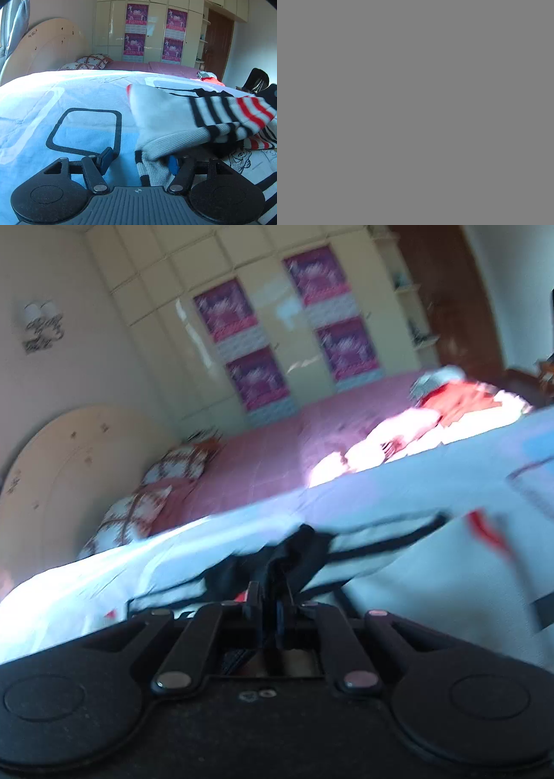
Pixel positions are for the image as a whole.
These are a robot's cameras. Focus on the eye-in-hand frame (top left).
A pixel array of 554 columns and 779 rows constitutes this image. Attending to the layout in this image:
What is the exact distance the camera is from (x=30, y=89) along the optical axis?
268 mm

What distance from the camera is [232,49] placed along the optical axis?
2.540m

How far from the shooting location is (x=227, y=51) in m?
2.613

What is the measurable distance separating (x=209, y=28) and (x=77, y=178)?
3.703 metres

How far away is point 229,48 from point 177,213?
4116 millimetres

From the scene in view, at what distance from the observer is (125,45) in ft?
7.278

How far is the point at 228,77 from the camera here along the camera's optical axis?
2.937 m

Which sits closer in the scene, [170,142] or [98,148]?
[170,142]

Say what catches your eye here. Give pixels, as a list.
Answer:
- striped knit sweater (164, 110)

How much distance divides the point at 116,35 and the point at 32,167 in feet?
8.532

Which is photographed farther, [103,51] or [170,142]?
[103,51]

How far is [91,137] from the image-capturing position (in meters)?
0.173

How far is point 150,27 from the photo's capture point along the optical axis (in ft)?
6.542

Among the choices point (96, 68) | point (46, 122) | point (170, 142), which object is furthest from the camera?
point (96, 68)

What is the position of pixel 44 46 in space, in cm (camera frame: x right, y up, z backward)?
(-85.1, 68.3, -81.5)

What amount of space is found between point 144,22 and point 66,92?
245.6 centimetres

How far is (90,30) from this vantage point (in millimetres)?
1824

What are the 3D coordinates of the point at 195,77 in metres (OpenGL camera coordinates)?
(0.701, 0.535, -1.439)
